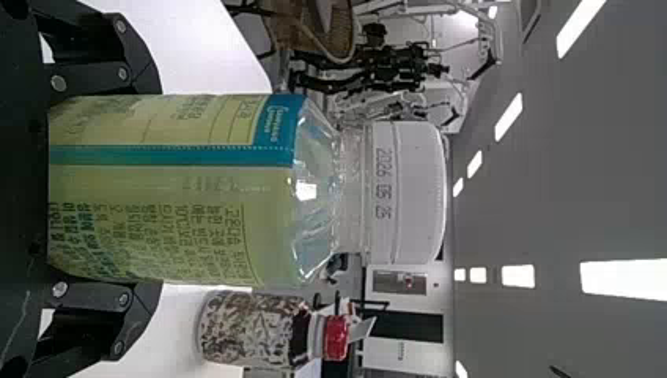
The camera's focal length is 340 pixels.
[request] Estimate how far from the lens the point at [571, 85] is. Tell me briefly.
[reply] Approximately 3.50m.
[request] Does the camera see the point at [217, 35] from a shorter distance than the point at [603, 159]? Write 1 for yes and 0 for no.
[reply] 1
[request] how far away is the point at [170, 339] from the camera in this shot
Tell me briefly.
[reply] Looks like 0.28m.
